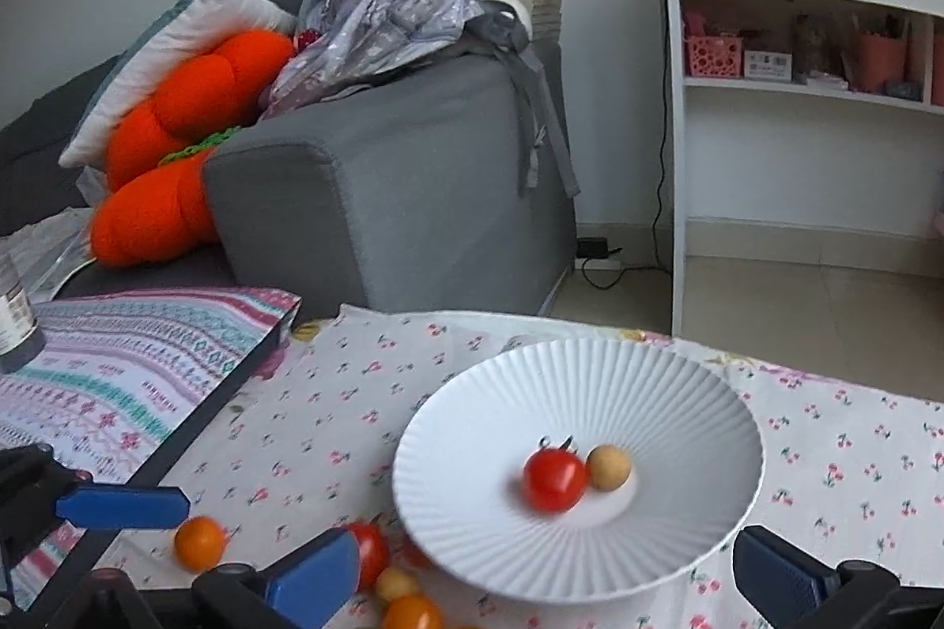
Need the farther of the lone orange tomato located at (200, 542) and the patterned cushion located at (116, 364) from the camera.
the patterned cushion
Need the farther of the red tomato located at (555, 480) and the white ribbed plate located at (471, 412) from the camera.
the white ribbed plate
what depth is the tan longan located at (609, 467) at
34.3 cm
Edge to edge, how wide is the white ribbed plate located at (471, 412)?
20.9 cm
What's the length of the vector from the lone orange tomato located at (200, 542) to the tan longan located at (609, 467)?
26.4 cm
